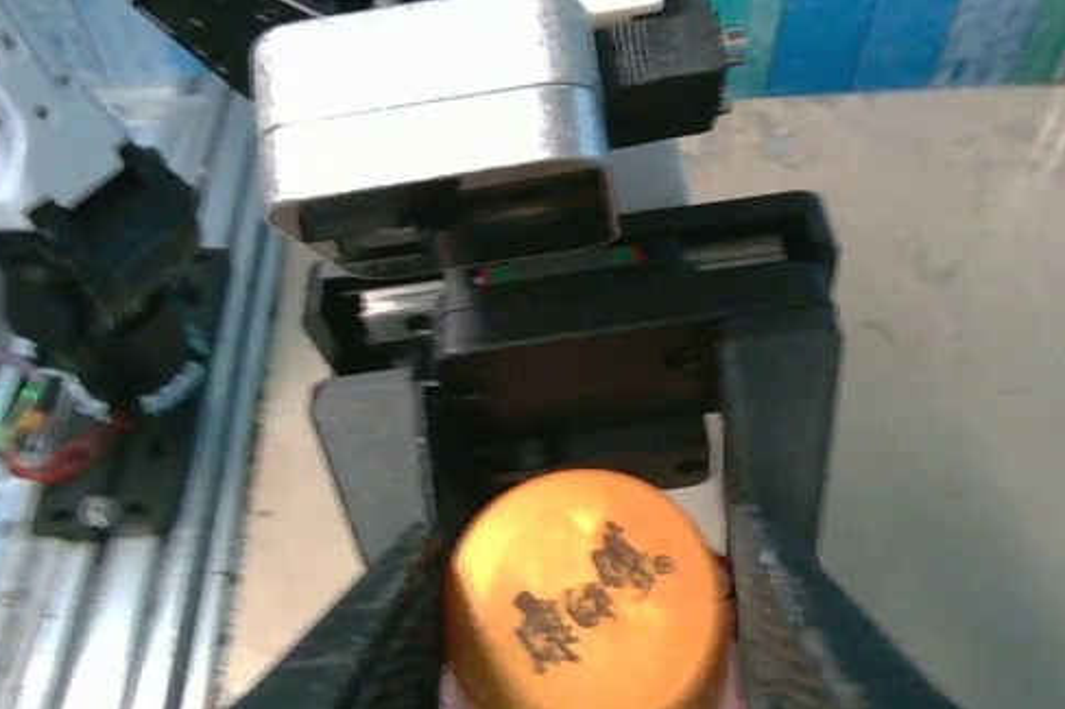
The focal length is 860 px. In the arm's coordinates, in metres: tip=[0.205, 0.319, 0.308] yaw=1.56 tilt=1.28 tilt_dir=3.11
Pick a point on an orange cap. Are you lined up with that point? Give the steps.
Orange cap: at (590, 627)
Where the gripper would land if it went straight down: (591, 563)
Error right in the picture ≈ -0.001 m
Error up in the picture ≈ -0.009 m
Picture right, in the arm's axes = (cos(yaw), sin(yaw)) = (cos(1.56), sin(1.56)) = (0.011, 1.000)
Picture up, in the arm's axes = (-sin(yaw), cos(yaw)) = (-1.000, 0.011)
Move = error right · picture right + error up · picture up = -0.001 · (0.011, 1.000) + (-0.009) · (-1.000, 0.011) = (0.009, -0.001) m
New position = tip + move = (0.205, 0.319) + (0.009, -0.001) = (0.214, 0.318) m
Length of the move = √(0.009² + (-0.001)²) = 0.009 m
Lined up (within 0.02 m)? 0.009 < 0.02, so yes
